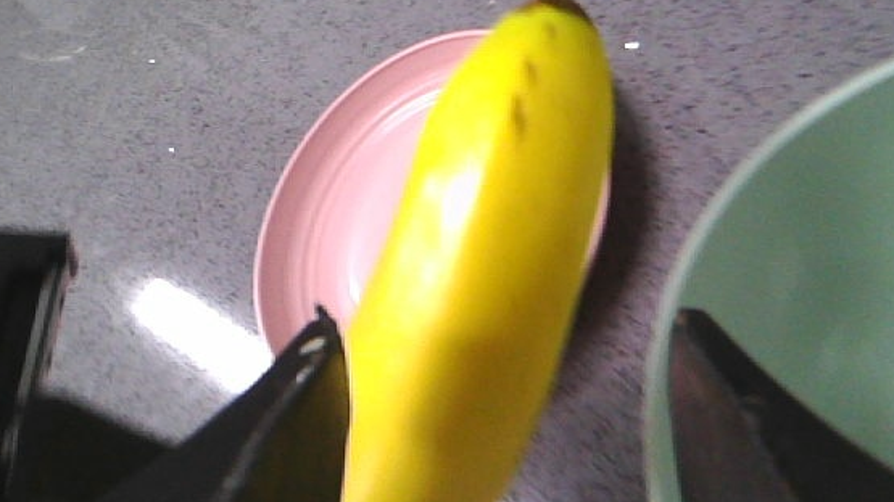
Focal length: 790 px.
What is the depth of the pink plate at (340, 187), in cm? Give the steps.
Physical span ≈ 17.0 cm
Edges: (269, 345), (411, 47)
Span in pixels = sqrt((411 - 269)^2 + (345 - 47)^2) = 330 px
Distance from the camera = focal length * physical span / span in pixels = 790 * 17.0 / 330 = 40.7 cm
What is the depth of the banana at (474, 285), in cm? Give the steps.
Physical span ≈ 3.9 cm
Edges: (384, 252), (570, 321)
Span in pixels = sqrt((570 - 384)^2 + (321 - 252)^2) = 198 px
Distance from the camera = focal length * physical span / span in pixels = 790 * 3.9 / 198 = 15.6 cm
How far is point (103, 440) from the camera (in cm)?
18.0
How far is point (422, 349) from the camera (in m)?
0.145
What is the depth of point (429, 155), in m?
0.157
